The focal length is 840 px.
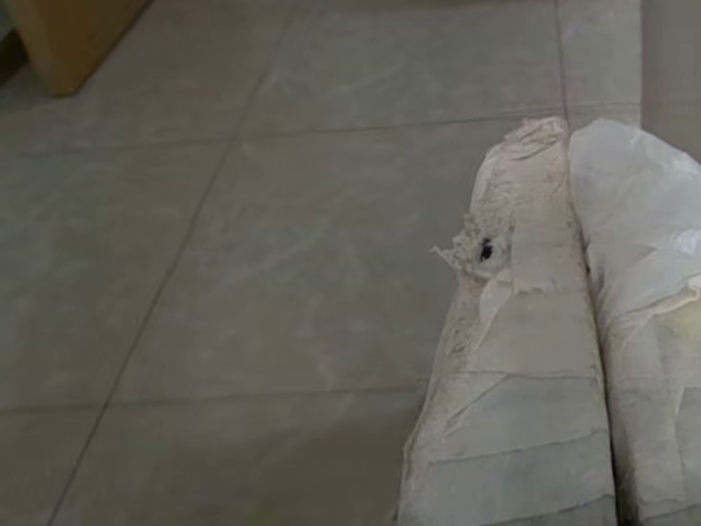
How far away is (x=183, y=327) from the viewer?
1.234 metres

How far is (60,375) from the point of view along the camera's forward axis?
1.212 m

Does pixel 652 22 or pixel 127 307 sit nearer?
pixel 652 22

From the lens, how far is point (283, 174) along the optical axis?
147.6 cm

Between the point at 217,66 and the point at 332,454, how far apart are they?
3.576ft

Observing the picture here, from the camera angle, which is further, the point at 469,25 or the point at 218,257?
the point at 469,25

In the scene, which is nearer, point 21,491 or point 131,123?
point 21,491

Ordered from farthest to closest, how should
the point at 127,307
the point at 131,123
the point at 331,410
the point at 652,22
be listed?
the point at 131,123 → the point at 127,307 → the point at 331,410 → the point at 652,22

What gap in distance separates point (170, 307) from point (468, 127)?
0.584 meters

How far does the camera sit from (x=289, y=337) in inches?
46.01

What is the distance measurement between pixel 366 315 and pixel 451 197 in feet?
0.870

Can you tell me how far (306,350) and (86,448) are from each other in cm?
28.1

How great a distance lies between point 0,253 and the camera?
1.461m

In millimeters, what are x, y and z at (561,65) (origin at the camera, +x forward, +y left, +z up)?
(1580, -411, 385)

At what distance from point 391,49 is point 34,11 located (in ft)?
2.277

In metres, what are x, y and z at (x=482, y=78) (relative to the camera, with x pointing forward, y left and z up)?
(1.601, -0.258, 0.359)

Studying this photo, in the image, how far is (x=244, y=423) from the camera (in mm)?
1075

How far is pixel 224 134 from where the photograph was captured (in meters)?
1.617

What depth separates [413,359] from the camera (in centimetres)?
108.9

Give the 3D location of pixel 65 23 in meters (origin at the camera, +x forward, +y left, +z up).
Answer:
(1.818, 0.574, 0.494)

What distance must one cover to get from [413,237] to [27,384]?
1.805ft

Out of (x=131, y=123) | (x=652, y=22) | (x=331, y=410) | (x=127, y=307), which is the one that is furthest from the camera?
(x=131, y=123)

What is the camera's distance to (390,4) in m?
1.938
